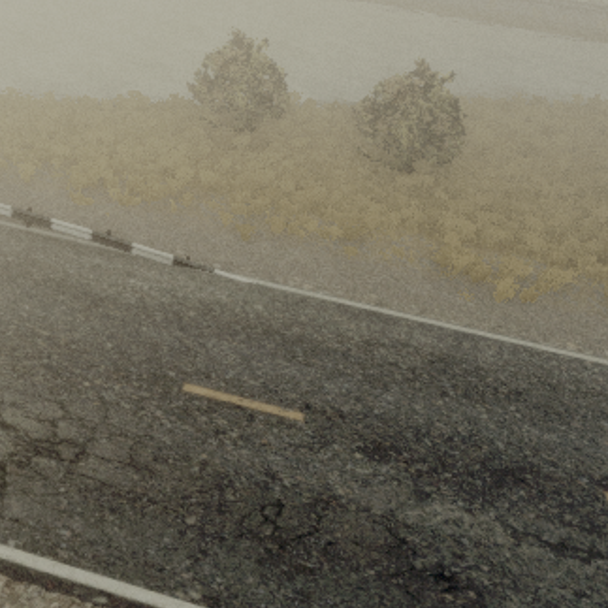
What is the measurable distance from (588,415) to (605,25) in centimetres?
3116

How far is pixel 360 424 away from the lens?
11.4 meters

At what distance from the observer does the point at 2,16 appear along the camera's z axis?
83.9 ft

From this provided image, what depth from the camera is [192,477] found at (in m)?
9.84

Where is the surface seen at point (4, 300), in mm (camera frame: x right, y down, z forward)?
(-6215, -76, 11620)

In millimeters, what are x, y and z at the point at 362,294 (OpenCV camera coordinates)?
(1248, -277, 14683)

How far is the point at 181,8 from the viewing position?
3031 cm

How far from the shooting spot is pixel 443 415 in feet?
39.6

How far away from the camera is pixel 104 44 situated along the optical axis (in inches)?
976

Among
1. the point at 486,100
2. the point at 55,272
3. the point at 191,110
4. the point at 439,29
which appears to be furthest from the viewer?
the point at 439,29

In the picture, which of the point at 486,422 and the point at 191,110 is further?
the point at 191,110

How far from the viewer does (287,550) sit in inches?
371

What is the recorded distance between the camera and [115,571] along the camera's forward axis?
8561mm

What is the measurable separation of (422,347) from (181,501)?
6256 mm

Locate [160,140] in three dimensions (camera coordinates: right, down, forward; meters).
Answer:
(-4.53, -5.18, 18.12)

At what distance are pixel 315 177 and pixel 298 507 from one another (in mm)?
10379

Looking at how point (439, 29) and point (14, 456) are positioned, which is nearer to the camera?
point (14, 456)

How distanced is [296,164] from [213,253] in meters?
5.41

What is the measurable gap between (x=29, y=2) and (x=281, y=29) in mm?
12940

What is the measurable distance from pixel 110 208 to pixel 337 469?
8.98m

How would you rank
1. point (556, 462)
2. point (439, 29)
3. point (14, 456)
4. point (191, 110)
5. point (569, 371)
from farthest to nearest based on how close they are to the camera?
point (439, 29)
point (191, 110)
point (569, 371)
point (556, 462)
point (14, 456)

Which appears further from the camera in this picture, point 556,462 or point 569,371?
point 569,371
